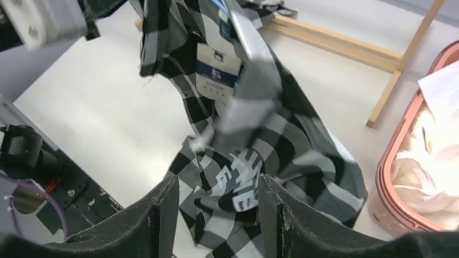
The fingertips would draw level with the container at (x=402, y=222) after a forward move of 0.065 m.
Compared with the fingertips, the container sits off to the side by 0.210 m to the right.
